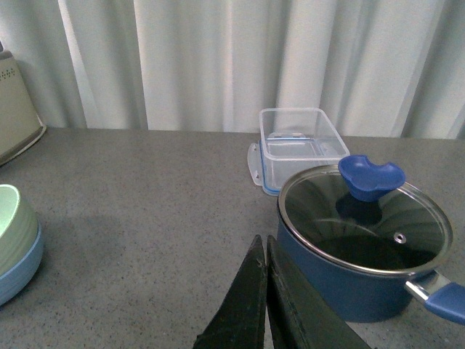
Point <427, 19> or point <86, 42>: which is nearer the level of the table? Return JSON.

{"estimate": "point <86, 42>"}

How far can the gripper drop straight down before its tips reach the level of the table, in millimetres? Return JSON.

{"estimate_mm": 204}

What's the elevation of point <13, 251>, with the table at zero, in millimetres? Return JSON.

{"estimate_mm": 70}

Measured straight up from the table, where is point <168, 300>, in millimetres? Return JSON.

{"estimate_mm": 0}

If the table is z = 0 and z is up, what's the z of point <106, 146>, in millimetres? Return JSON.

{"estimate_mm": 0}

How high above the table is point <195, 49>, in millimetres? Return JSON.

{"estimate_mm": 176}

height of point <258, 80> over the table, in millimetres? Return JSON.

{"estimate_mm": 122}

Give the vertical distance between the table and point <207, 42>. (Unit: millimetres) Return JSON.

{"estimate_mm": 191}

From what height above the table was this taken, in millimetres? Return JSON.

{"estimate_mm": 278}

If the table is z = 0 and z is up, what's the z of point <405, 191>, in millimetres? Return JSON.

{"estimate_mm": 98}

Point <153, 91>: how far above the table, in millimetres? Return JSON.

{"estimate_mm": 93}

